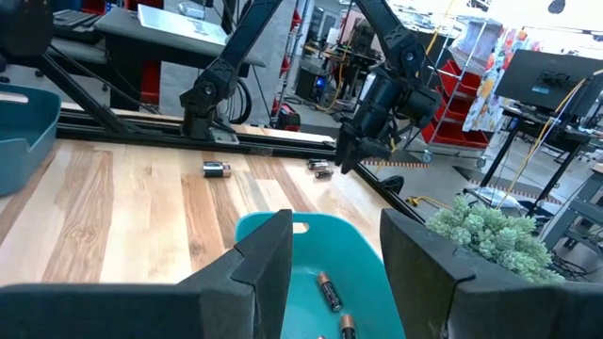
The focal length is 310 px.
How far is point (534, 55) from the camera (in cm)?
257.8
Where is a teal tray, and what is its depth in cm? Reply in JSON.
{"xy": [28, 118], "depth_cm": 47.5}
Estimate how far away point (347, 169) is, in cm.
62.5
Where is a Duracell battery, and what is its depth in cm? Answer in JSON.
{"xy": [327, 287], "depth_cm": 35.8}
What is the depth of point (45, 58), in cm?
45.1
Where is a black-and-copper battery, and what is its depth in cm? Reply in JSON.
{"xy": [217, 169], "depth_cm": 53.6}
